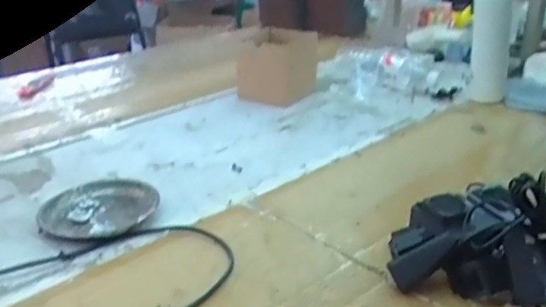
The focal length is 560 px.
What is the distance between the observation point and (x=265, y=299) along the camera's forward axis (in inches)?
21.96

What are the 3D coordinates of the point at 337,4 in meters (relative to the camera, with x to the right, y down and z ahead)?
(0.188, -0.433, 1.613)

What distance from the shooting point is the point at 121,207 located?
72.4cm

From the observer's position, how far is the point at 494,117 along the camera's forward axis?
980mm

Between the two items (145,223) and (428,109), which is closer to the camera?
(145,223)

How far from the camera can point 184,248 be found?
63.1 centimetres

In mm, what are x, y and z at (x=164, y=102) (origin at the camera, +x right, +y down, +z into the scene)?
(-218, -103, 1122)

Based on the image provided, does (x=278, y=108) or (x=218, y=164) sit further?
(x=278, y=108)

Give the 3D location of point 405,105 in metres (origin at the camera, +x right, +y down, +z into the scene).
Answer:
(0.253, -0.092, 1.062)

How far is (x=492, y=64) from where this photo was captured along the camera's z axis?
41.75 inches

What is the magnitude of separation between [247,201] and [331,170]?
147mm

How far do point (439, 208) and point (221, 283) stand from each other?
24.4 cm

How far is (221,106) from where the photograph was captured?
1.060m

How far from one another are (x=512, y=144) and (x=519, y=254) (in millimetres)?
449

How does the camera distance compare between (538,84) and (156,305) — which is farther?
(538,84)

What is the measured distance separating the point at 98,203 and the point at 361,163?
38.3cm

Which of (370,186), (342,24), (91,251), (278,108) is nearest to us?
(91,251)

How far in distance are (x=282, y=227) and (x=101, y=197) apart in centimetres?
24.8

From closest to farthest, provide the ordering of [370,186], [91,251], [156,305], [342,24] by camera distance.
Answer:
[156,305] < [91,251] < [370,186] < [342,24]

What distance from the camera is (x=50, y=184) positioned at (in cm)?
78.7

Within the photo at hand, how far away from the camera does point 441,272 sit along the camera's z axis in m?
0.566

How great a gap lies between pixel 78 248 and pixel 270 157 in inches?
12.96

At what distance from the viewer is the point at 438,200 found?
59.5 centimetres
